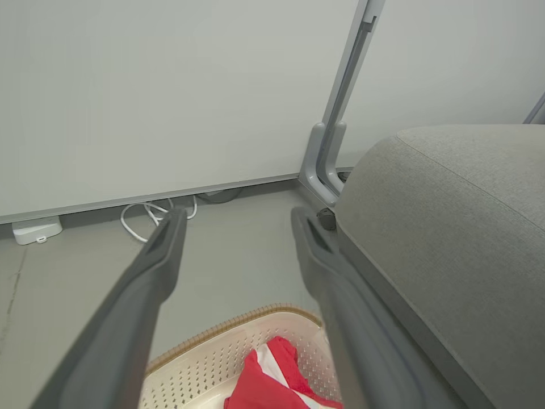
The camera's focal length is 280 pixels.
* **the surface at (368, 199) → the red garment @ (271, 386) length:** 14.3in
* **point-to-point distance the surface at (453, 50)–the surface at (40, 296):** 47.5in
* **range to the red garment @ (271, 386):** 14.4in
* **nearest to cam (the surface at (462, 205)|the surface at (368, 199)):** The surface at (462, 205)
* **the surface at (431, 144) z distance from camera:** 19.5in
